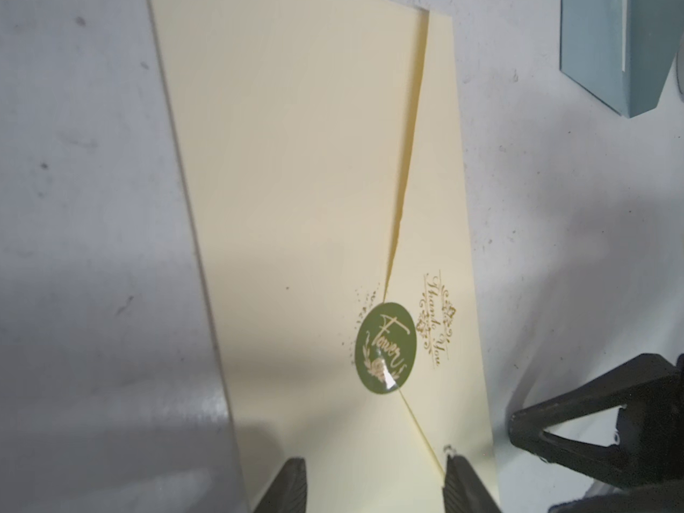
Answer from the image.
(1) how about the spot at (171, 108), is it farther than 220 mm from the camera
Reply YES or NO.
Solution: NO
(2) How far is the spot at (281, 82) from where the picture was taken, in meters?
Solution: approximately 0.105 m
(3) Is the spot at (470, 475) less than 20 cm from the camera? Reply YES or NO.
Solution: YES
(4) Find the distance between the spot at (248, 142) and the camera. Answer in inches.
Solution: approximately 3.9 in
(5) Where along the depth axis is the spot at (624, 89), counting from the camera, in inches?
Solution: approximately 10.6 in
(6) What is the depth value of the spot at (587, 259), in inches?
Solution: approximately 9.3 in
